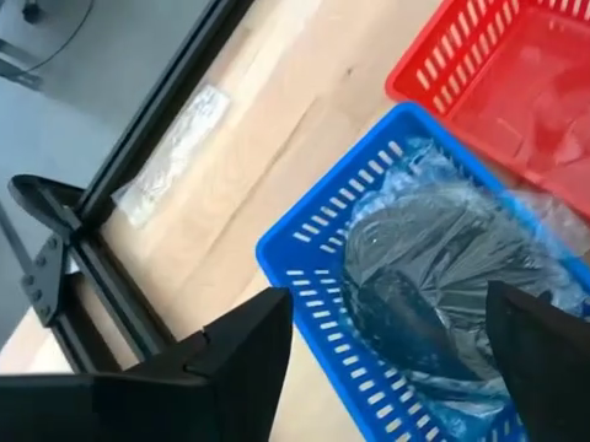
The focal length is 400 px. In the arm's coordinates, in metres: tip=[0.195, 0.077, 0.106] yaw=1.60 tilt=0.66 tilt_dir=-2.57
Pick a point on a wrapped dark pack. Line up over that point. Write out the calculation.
Wrapped dark pack: pixel (428, 276)
Spot straight below the gripper: (431, 298)
Gap right in the image ≈ -0.001 m
Gap up in the image ≈ 0.009 m
Image right, in the arm's axes = (cos(yaw), sin(yaw)) = (cos(1.60), sin(1.60)) = (-0.029, 1.000)
Image up, in the arm's axes = (-sin(yaw), cos(yaw)) = (-1.000, -0.029)
Move = gap right * image right + gap up * image up = -0.001 * (-0.029, 1.000) + 0.009 * (-1.000, -0.029) = (-0.009, -0.001) m
New position = tip + move = (0.195, 0.077) + (-0.009, -0.001) = (0.186, 0.076) m
Distance to move = sqrt((-0.009)^2 + (-0.001)^2) = 0.009 m
Already lined up (within 0.02 m)? 0.009 < 0.02, so yes
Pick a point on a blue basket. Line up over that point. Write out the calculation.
Blue basket: pixel (311, 247)
Spot straight below the gripper: (431, 298)
Gap right in the image ≈ -0.064 m
Gap up in the image ≈ 0.027 m
Image right, in the arm's axes = (cos(yaw), sin(yaw)) = (cos(1.60), sin(1.60)) = (-0.029, 1.000)
Image up, in the arm's axes = (-sin(yaw), cos(yaw)) = (-1.000, -0.029)
Move = gap right * image right + gap up * image up = -0.064 * (-0.029, 1.000) + 0.027 * (-1.000, -0.029) = (-0.025, -0.065) m
New position = tip + move = (0.195, 0.077) + (-0.025, -0.065) = (0.170, 0.012) m
Distance to move = sqrt((-0.025)^2 + (-0.065)^2) = 0.070 m
Already lined up (within 0.02 m)? 0.070 >= 0.02, so no
